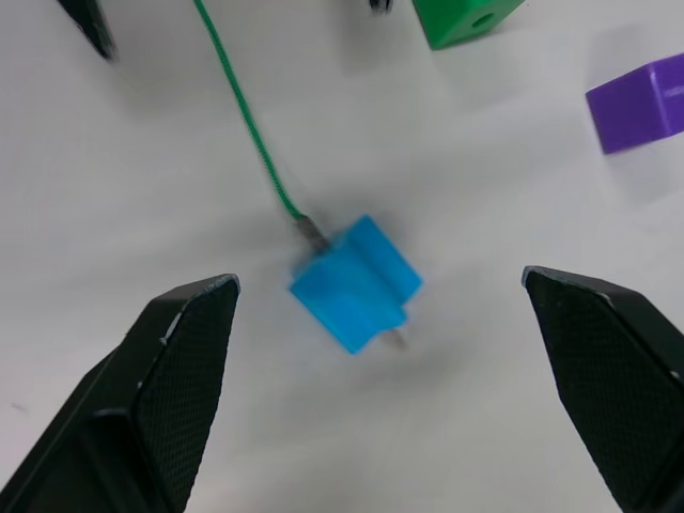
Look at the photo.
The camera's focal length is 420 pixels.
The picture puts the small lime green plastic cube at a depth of 5.8 inches.
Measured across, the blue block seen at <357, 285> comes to 1.4 inches.
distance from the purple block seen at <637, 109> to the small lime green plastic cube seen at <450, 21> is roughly 3.4 inches
